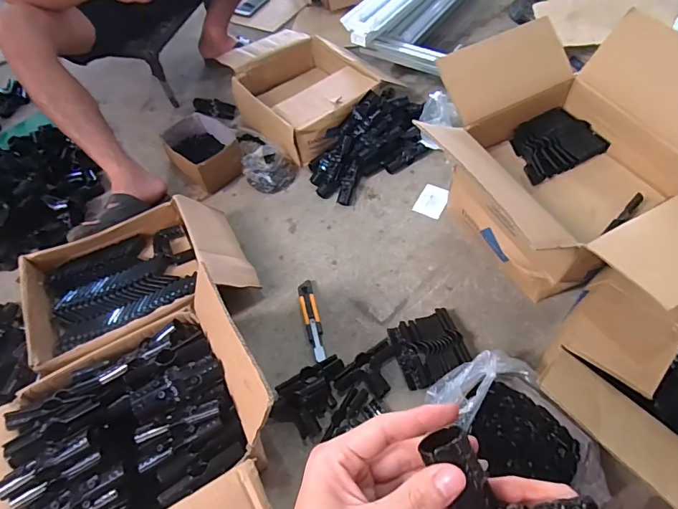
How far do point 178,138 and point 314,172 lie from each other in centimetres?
40.1

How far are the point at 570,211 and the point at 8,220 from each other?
124.6 cm

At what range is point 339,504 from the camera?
0.824 feet

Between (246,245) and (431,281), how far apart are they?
43.8 cm

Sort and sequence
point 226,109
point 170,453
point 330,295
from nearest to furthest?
point 170,453 → point 330,295 → point 226,109

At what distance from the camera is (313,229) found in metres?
1.03

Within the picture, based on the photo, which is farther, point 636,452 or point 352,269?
point 352,269

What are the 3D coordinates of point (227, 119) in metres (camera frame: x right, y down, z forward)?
(-0.334, -0.405, 1.287)

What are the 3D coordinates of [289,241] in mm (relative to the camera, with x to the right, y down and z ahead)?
(-119, -30, 1026)

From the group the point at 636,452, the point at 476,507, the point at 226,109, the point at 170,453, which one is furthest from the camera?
the point at 226,109

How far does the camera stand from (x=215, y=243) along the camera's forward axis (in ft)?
2.96

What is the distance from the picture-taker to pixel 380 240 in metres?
1.00

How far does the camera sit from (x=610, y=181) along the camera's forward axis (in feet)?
2.65

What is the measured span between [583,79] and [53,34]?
3.735 feet

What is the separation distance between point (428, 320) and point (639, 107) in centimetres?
53.8

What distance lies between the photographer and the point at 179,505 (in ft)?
1.98

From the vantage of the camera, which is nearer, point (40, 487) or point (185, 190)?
point (40, 487)

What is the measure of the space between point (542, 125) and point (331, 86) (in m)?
0.53

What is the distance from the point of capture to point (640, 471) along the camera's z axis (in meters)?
0.53

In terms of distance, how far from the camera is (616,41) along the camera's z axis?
77.0 centimetres

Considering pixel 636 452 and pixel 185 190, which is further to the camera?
pixel 185 190

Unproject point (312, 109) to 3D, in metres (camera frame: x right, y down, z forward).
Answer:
(-0.068, -0.366, 1.083)

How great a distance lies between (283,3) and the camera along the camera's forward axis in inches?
64.46
